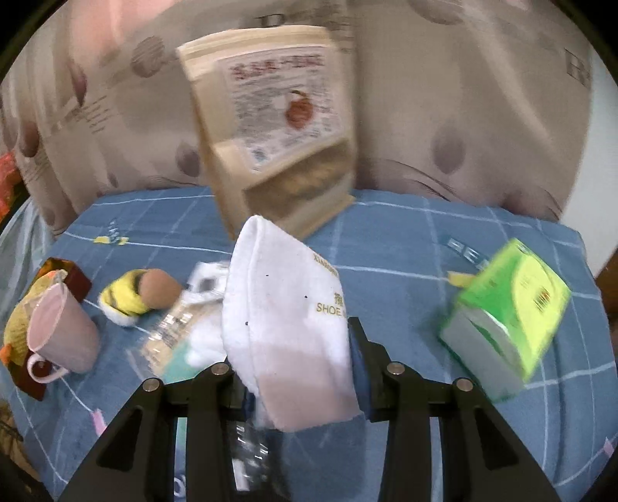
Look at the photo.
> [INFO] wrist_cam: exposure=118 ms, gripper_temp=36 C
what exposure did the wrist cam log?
118 ms
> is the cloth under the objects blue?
Yes, it's blue.
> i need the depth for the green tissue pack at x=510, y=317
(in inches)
4.7 inches
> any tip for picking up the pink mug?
Grip it gently by the body or handle and don't squeeze hard, since it may be breakable.
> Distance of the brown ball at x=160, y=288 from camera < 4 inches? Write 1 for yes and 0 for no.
0
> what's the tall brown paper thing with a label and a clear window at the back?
It's a kraft paper pouch.
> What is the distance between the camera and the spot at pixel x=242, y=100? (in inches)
6.5 inches
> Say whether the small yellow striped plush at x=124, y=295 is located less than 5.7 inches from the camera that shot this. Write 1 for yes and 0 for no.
0
